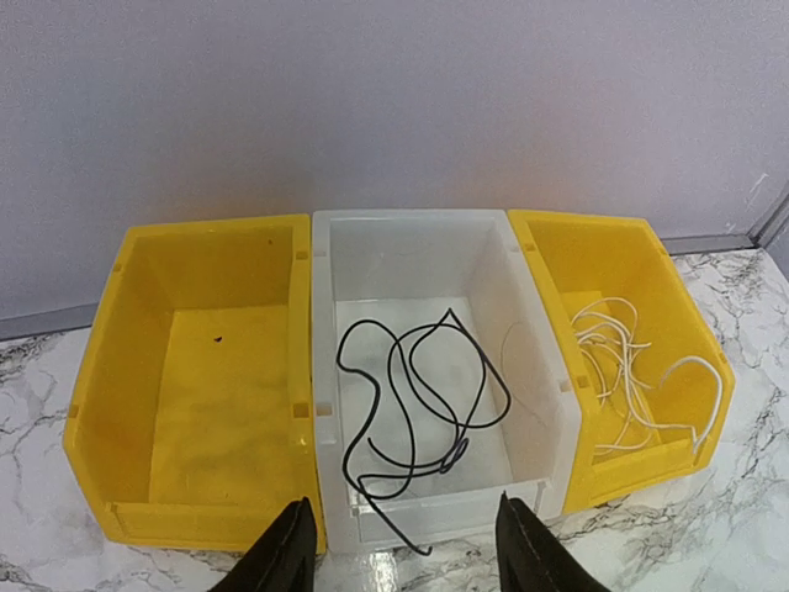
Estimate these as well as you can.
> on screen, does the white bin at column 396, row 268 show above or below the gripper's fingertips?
above
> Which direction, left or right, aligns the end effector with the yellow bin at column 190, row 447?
left
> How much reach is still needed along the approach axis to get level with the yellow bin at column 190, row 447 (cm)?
~10.1 centimeters
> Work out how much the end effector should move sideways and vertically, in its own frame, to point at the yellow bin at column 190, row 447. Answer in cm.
13.0 centimeters left; 8.3 centimeters down
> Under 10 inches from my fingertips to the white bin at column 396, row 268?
yes
